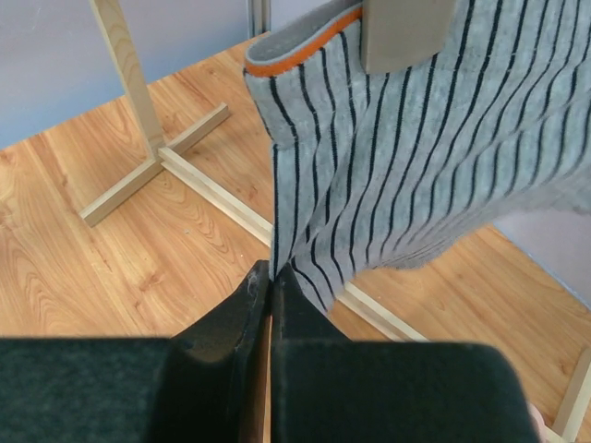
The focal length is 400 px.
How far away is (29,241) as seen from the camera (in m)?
0.51

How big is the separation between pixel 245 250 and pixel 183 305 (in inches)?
4.05

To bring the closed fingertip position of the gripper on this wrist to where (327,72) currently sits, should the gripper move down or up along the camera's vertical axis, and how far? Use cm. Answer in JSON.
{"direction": "up", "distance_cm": 6.0}

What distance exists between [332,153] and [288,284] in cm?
4.5

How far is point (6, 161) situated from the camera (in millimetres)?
572

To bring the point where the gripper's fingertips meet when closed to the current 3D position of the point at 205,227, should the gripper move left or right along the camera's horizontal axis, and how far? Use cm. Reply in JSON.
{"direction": "left", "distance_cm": 11.4}

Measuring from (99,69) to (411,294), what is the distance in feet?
1.90

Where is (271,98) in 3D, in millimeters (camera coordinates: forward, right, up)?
(107, -7, 33)

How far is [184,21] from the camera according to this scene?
0.66 metres

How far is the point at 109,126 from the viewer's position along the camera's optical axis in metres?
0.62

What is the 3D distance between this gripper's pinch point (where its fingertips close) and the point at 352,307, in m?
0.34

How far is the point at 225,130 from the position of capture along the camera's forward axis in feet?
2.04

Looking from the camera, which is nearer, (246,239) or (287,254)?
(287,254)

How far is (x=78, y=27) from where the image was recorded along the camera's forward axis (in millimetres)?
560

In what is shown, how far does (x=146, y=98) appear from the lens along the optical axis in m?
0.47

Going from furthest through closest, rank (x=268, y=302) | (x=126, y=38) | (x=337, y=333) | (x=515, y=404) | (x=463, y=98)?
1. (x=126, y=38)
2. (x=463, y=98)
3. (x=268, y=302)
4. (x=337, y=333)
5. (x=515, y=404)

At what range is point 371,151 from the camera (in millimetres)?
136

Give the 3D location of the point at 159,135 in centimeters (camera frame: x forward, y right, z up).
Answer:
(52.9, -18.3, 11.6)

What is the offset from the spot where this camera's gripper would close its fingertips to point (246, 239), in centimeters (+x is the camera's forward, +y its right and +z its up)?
(37.9, -5.8, -0.5)

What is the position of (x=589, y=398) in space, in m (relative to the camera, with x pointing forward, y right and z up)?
(0.429, 0.317, -0.191)

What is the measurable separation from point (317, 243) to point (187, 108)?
0.56 meters

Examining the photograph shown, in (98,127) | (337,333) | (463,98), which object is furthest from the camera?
(98,127)

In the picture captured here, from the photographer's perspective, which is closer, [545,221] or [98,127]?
[545,221]

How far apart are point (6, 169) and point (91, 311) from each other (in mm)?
272

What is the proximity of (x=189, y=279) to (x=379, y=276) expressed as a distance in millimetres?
240

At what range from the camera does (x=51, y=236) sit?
516mm

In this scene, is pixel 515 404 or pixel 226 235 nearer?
pixel 515 404
